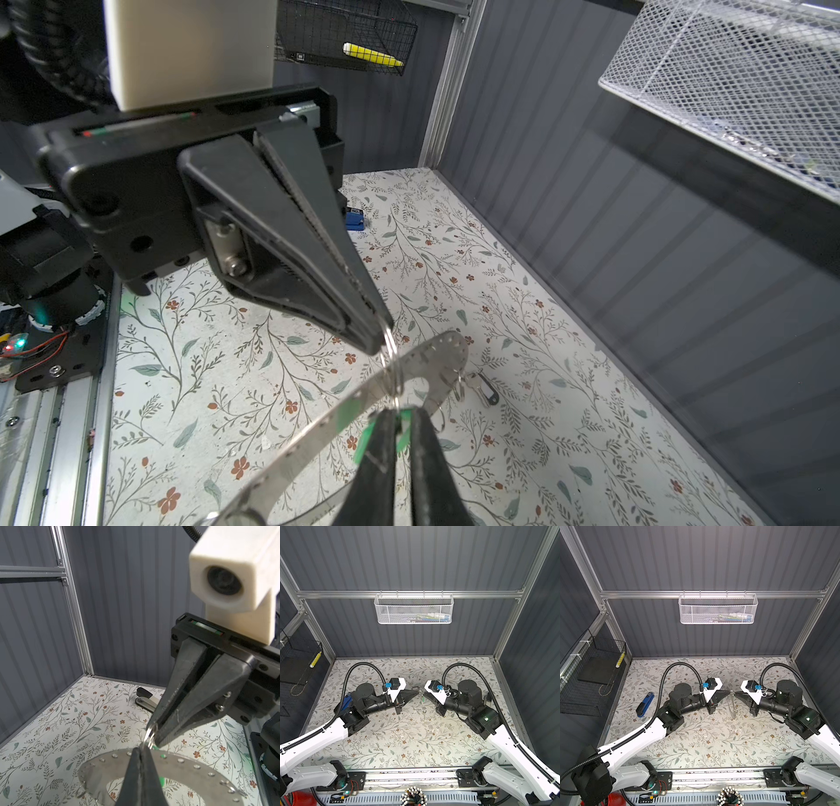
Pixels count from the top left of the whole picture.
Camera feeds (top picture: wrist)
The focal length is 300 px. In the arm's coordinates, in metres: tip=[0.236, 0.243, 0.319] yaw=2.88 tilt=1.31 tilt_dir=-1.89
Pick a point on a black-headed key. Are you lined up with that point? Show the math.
Black-headed key: pixel (488, 393)
Spot straight below the gripper: (401, 424)
Error right in the image ≈ 0.202 m
Error up in the image ≈ 0.163 m
Image right, in the arm's axes = (cos(yaw), sin(yaw)) = (cos(2.88), sin(2.88)) = (-0.966, 0.259)
Image up, in the arm's axes = (-sin(yaw), cos(yaw)) = (-0.259, -0.966)
Move = error right × image right + error up × image up = 0.202 × (-0.966, 0.259) + 0.163 × (-0.259, -0.966) = (-0.237, -0.105) m
Target = tip + move = (0.236, 0.243) + (-0.237, -0.105) = (-0.001, 0.138) m
Length of the move = √((-0.237)² + (-0.105)²) = 0.259 m
Lined up (within 0.02 m)? 0.259 ≥ 0.02, so no
